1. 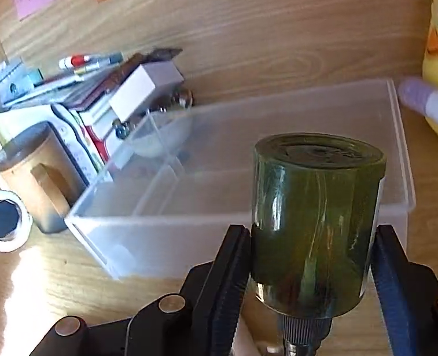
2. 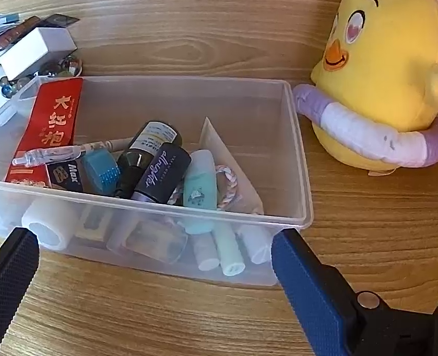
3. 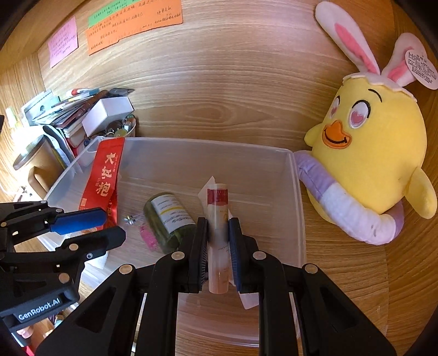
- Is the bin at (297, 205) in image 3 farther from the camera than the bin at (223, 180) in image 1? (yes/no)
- no
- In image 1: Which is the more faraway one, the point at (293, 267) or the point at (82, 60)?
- the point at (82, 60)
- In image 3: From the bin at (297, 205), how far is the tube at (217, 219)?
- 58 mm
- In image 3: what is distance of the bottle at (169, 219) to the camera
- 143 mm
